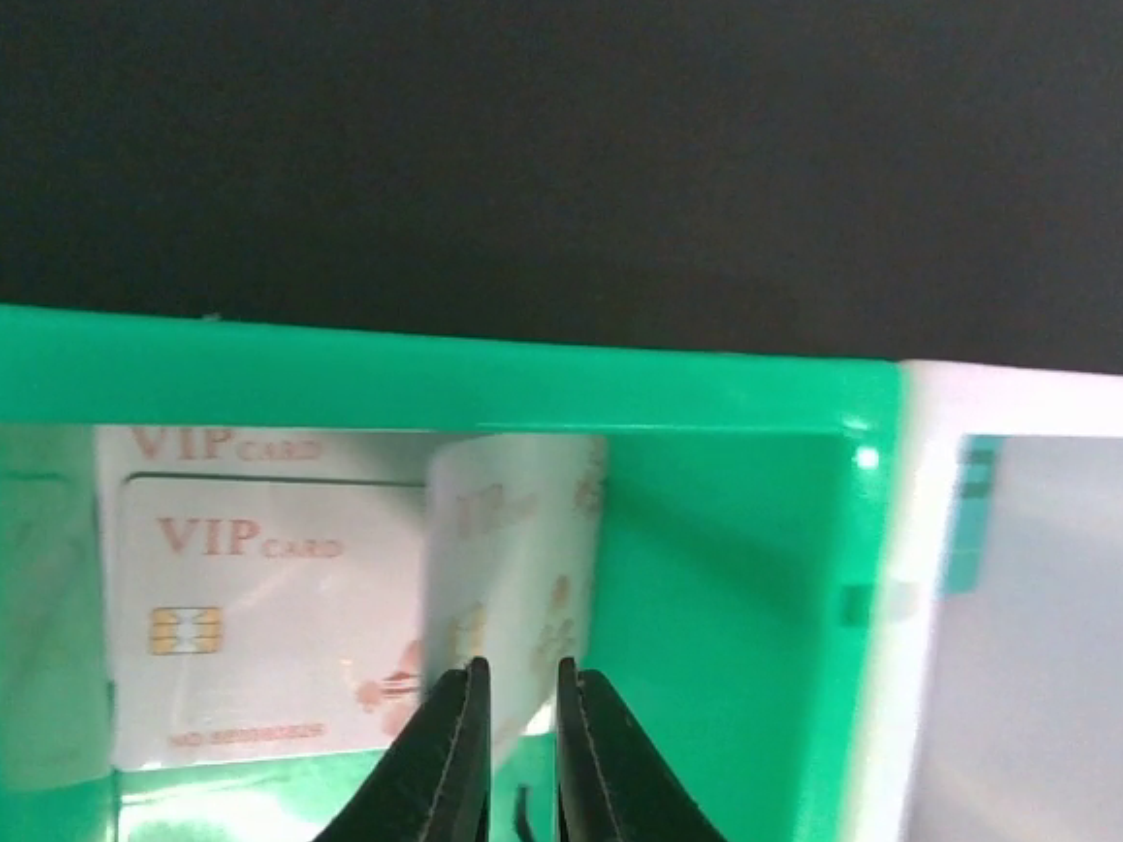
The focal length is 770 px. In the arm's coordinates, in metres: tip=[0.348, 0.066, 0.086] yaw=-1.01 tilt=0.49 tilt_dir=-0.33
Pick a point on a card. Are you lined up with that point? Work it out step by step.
Card: pixel (266, 637)
Where the gripper would land: (416, 579)
Gap right in the picture ≈ -0.027 m
Gap up in the picture ≈ -0.008 m
Picture right, in the arm's axes = (cos(yaw), sin(yaw)) = (cos(-1.01), sin(-1.01)) = (0.532, -0.847)
Picture up, in the arm's axes = (-sin(yaw), cos(yaw)) = (0.847, 0.532)
Move = gap right * picture right + gap up * picture up = -0.027 * (0.532, -0.847) + (-0.008) * (0.847, 0.532) = (-0.021, 0.019) m
Target = tip + move = (0.348, 0.066) + (-0.021, 0.019) = (0.327, 0.085) m
Distance to move = sqrt((-0.021)^2 + 0.019^2) = 0.028 m
Lined up (within 0.02 m)? 0.028 >= 0.02, so no
